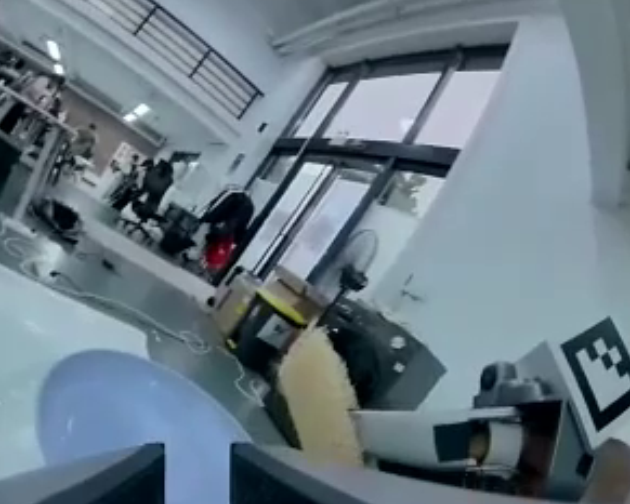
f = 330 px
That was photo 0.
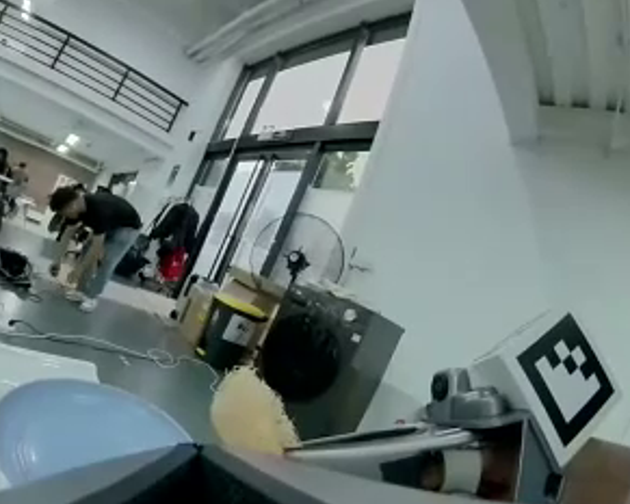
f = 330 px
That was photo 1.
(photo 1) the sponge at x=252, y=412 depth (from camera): 0.15 m
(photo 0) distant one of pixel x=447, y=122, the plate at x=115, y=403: pixel x=447, y=122
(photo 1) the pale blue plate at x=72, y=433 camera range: 0.27 m
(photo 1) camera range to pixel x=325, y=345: 1.72 m
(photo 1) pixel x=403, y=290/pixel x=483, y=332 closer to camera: pixel x=483, y=332
